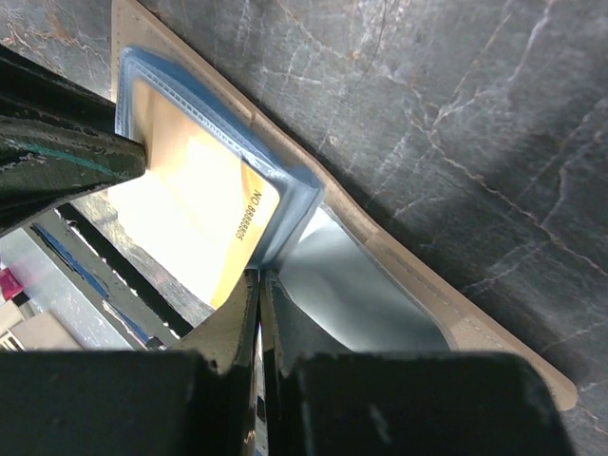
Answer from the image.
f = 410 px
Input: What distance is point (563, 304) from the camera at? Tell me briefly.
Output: The distance from the camera to point (563, 304) is 0.089 m.
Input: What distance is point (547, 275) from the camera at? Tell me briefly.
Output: The distance from the camera to point (547, 275) is 0.088 m.
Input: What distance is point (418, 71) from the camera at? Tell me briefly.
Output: The distance from the camera to point (418, 71) is 0.080 m.
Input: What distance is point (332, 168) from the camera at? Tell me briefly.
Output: The distance from the camera to point (332, 168) is 0.106 m.
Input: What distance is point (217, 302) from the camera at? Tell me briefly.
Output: The distance from the camera to point (217, 302) is 0.164 m.
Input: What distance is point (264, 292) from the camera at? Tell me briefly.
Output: The distance from the camera to point (264, 292) is 0.116 m.
